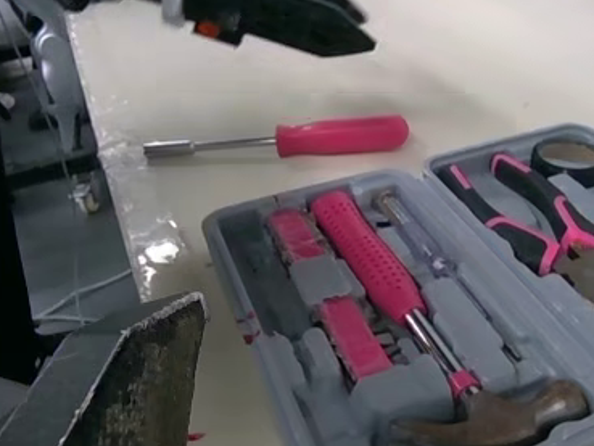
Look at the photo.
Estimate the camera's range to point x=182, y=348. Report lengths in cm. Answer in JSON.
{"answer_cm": 9.2}
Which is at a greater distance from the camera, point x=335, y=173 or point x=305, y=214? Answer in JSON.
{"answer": "point x=335, y=173"}
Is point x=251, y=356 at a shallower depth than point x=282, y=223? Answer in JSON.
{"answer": true}
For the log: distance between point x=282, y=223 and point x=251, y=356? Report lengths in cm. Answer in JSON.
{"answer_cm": 9.0}
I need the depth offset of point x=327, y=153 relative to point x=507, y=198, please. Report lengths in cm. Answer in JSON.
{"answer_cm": 7.4}
